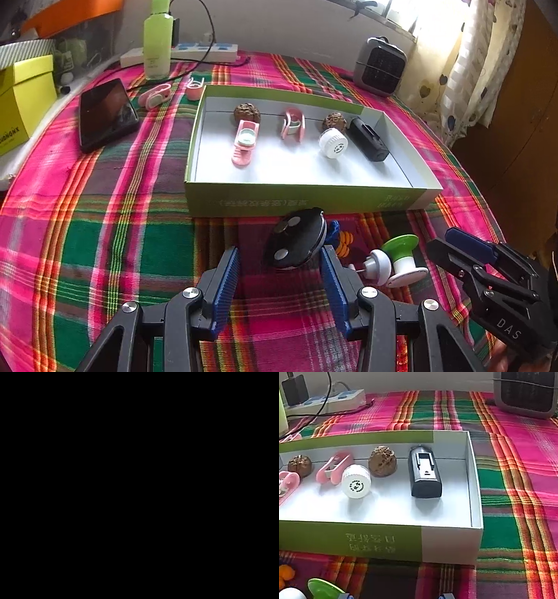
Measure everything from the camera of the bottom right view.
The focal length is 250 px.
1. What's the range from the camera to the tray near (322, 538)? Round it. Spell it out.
Sixteen centimetres
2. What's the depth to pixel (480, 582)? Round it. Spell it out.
Fifteen centimetres
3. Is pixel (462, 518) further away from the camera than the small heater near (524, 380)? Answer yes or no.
No
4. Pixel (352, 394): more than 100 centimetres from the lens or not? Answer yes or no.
No
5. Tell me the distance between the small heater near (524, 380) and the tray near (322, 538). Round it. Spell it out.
Forty centimetres
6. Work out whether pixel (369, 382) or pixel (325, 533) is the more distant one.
Pixel (369, 382)
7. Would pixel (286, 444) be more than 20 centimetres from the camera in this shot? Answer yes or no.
Yes
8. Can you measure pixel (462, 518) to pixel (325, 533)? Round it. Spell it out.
Eleven centimetres
